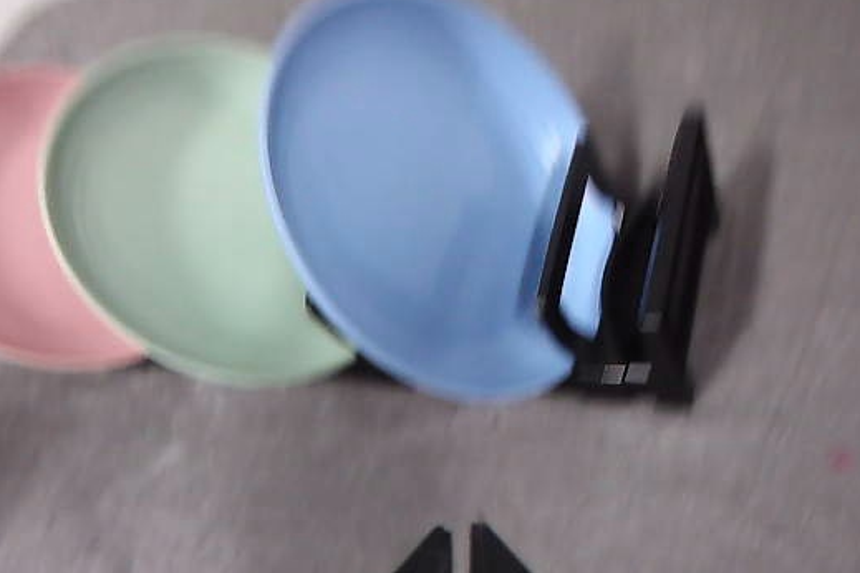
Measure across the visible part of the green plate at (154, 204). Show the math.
Physical size ≈ 18.0 cm
Opposite edges: (131, 46), (226, 383)
Size in the image = √((226 − 131)² + (383 − 46)²) = 350 px
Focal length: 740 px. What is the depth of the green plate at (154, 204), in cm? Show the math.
Depth = focal length × physical size ÷ size in the image = 740 × 18.0 ÷ 350 = 38.1 cm
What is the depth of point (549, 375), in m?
0.350
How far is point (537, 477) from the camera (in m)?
0.364
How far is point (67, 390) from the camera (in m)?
0.531
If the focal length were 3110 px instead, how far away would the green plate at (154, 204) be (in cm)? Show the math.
Depth = focal length × physical size ÷ size in the image = 3110 × 18.0 ÷ 350 = 159.9 cm
